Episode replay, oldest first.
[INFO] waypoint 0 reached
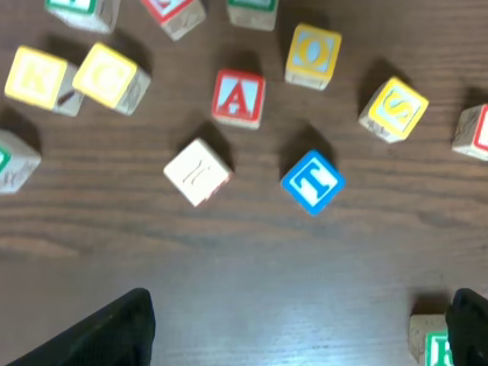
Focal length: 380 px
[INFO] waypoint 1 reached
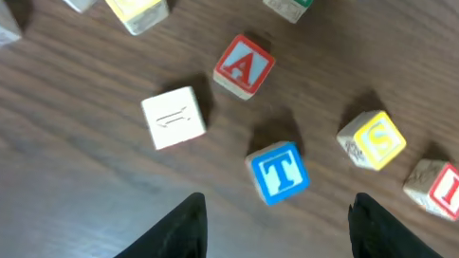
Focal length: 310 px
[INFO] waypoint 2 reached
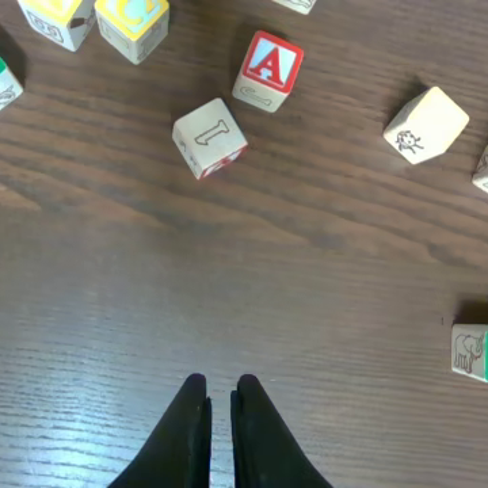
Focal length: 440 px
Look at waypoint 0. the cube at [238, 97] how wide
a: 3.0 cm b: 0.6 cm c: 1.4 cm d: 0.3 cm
a
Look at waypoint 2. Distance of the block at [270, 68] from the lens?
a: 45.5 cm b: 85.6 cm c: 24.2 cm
c
